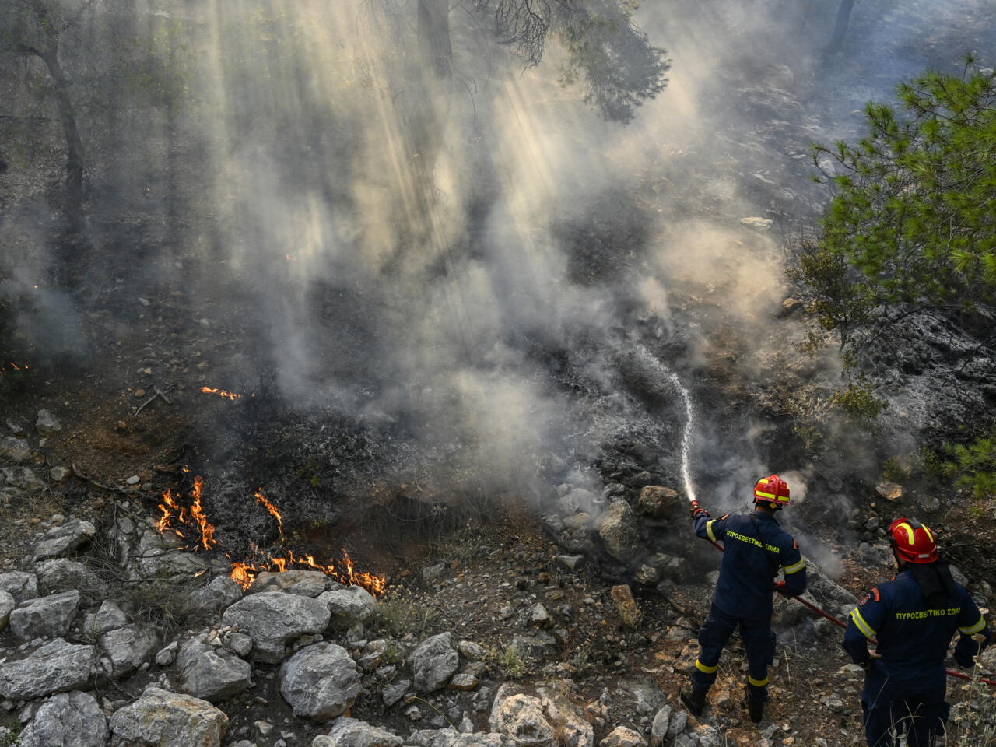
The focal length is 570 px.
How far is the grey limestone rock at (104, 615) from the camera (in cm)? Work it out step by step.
Endpoints: (83, 631), (128, 616)
Physical size: about 32.8 cm
Apparent size = sqrt((128 - 83)^2 + (631 - 616)^2) = 47 px
Distance from the camera = focal length * physical size / apparent size = 570 * 32.8 / 47 = 397.8 cm
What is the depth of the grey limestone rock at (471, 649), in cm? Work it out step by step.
Endpoints: (459, 640), (482, 660)
Physical size: about 22.4 cm
Apparent size = sqrt((482 - 459)^2 + (660 - 640)^2) = 30 px
Distance from the camera = focal length * physical size / apparent size = 570 * 22.4 / 30 = 425.6 cm
